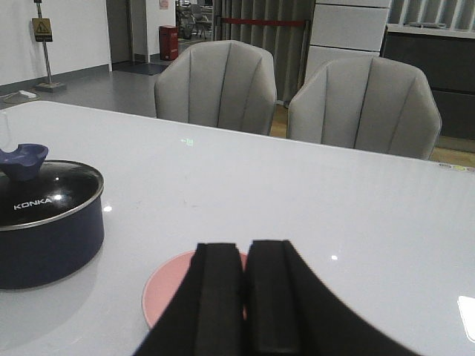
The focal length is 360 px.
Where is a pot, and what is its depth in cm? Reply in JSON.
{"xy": [52, 226], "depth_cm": 39.2}
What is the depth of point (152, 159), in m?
0.78
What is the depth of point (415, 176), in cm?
78.2
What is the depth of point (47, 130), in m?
0.89
